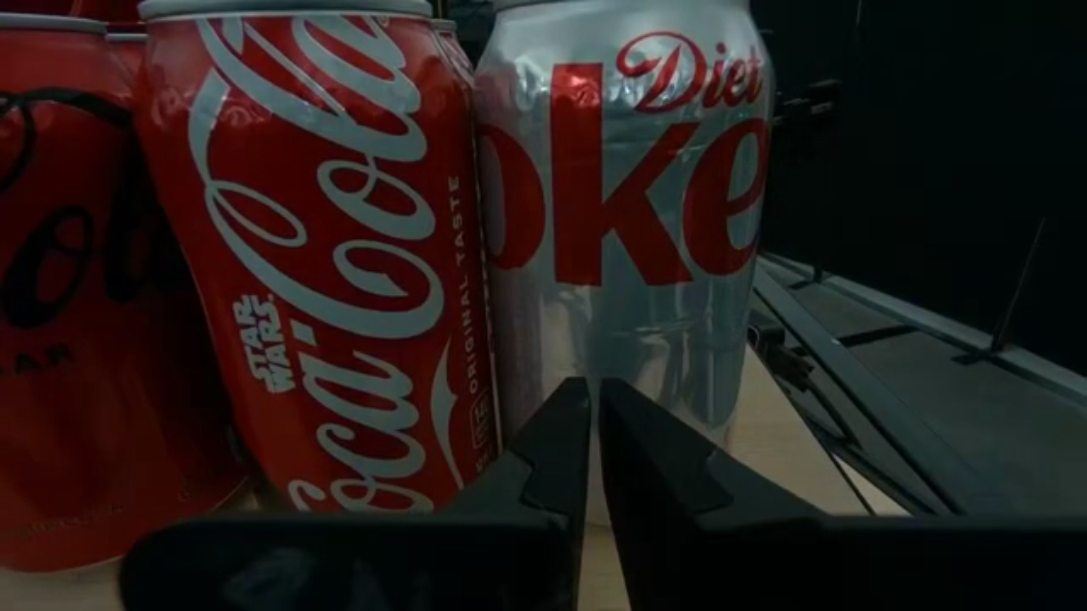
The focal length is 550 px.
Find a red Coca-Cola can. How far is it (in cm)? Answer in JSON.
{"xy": [308, 129], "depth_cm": 9.6}
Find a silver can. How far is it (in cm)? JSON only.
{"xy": [624, 85], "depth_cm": 10.5}
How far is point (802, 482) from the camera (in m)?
0.354
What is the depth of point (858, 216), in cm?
248.8
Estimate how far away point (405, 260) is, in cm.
11.5
